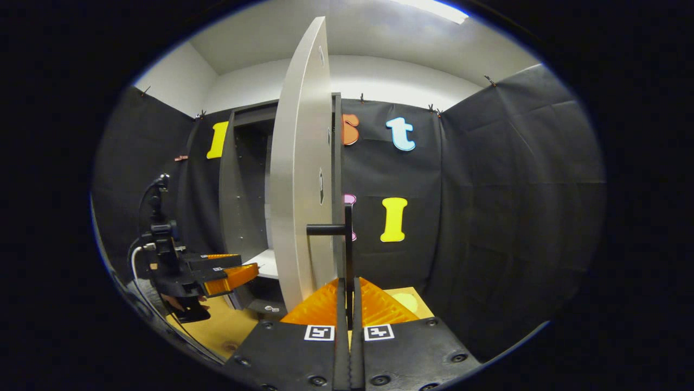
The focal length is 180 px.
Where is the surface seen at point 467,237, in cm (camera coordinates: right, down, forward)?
(64.7, 23.1, 77.5)

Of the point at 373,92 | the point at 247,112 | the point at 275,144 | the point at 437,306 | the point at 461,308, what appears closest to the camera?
the point at 275,144

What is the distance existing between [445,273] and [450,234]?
0.949 ft

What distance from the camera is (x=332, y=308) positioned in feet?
0.282

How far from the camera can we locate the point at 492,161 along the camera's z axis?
0.620 meters

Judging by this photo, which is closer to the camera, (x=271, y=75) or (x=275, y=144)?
(x=275, y=144)

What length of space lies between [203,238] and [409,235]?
1.308 metres

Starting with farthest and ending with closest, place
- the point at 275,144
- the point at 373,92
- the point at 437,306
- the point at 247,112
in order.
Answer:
the point at 373,92 > the point at 437,306 > the point at 247,112 > the point at 275,144

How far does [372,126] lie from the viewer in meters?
0.963

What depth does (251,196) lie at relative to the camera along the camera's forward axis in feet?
1.926

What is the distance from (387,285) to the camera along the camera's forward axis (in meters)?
0.981

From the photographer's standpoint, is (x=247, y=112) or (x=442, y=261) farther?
(x=442, y=261)

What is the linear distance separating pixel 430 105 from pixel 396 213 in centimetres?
97.3

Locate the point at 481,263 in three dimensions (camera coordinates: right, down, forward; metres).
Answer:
(0.674, 0.368, 0.640)

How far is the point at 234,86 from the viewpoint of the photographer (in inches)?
34.98

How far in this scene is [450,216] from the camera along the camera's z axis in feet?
3.030

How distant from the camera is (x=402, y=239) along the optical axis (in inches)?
38.77

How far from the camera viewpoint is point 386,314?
0.075 m

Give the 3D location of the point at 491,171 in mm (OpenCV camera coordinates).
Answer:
(697, -157, 630)

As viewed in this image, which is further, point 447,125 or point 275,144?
point 447,125

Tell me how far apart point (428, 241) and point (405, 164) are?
0.563 metres

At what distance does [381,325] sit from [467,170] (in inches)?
39.69

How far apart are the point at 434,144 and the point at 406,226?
0.632m
